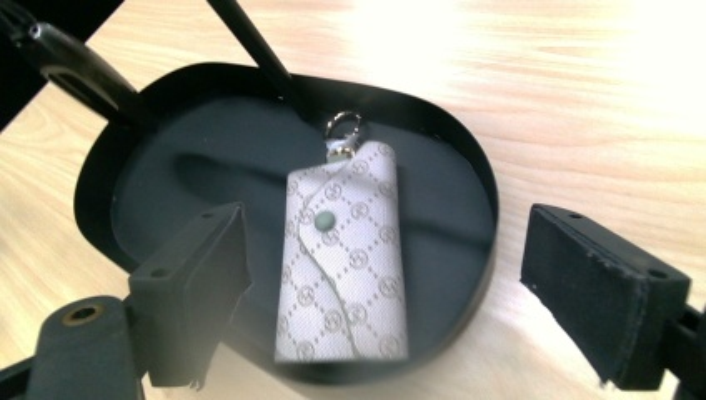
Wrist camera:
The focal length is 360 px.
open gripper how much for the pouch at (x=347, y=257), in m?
About 0.058 m across.
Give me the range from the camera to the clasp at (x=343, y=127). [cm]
23.4 cm, roughly.
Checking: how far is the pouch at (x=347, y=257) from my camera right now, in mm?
165 mm from the camera.
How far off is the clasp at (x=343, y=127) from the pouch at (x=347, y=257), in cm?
I'd say 10.0 cm.
